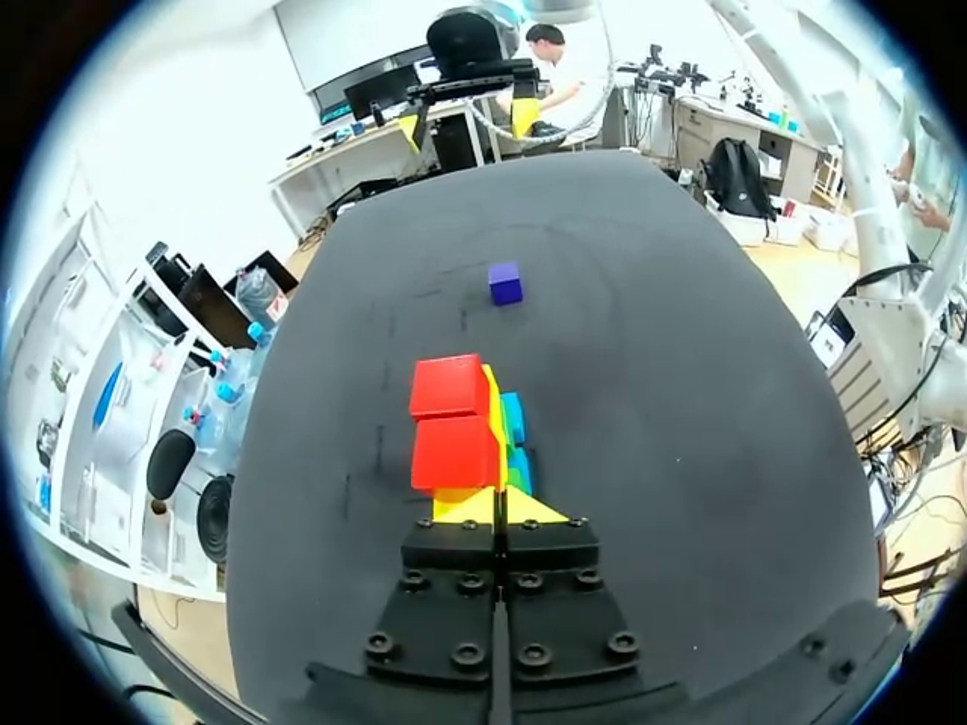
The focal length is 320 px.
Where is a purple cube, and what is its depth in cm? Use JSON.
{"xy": [505, 278], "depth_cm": 30.5}
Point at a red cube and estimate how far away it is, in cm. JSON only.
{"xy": [455, 449], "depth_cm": 12.1}
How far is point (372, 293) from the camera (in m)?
0.389
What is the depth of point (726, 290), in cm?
28.7
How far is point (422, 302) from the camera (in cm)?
35.5
